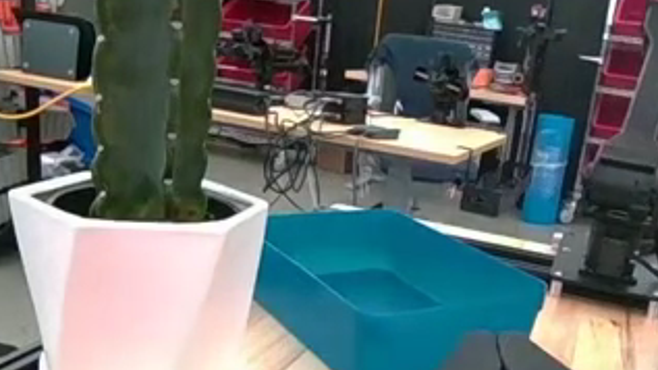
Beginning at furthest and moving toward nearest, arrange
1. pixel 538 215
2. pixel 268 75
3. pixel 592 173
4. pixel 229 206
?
pixel 538 215, pixel 268 75, pixel 592 173, pixel 229 206

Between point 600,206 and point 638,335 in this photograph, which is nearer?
point 638,335

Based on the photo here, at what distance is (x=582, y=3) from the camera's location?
179.11 inches

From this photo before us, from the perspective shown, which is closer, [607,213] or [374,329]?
[374,329]

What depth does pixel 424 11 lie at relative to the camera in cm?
486.3

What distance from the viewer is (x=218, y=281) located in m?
0.404

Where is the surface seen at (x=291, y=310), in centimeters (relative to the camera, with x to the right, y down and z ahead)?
(-3.1, 10.9, 58.8)

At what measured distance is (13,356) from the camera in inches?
19.77

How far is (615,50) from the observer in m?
4.498

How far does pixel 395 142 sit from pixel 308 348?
1687mm

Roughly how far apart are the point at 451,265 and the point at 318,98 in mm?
1913

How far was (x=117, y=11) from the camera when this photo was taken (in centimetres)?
37.1

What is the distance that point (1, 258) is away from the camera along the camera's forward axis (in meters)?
3.152

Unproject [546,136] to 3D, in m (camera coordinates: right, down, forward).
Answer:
(1.472, -0.334, 4.423)

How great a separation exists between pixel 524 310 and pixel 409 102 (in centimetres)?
254.1

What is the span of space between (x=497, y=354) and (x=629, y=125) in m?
0.728

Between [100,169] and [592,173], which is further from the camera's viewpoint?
[592,173]

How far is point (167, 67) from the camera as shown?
0.379m

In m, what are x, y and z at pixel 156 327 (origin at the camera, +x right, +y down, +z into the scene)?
(-0.096, 0.081, 0.393)

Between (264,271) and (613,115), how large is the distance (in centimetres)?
442.8

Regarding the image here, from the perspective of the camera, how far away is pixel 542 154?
4.418m

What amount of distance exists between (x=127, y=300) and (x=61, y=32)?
2666mm

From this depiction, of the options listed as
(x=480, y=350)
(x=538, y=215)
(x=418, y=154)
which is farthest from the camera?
(x=538, y=215)
